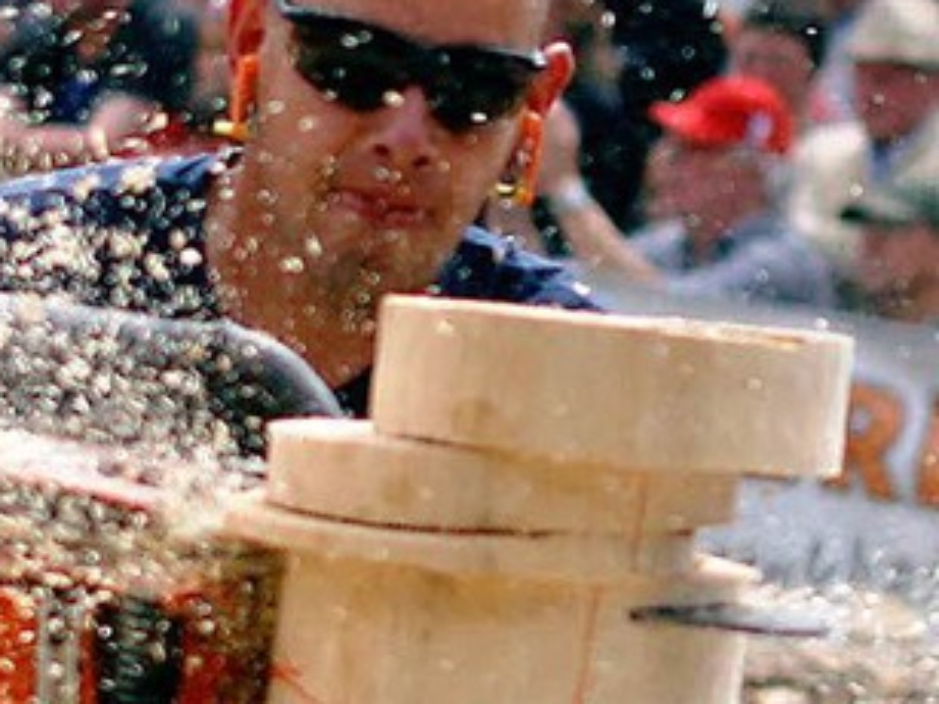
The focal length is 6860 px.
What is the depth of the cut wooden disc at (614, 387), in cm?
377.5
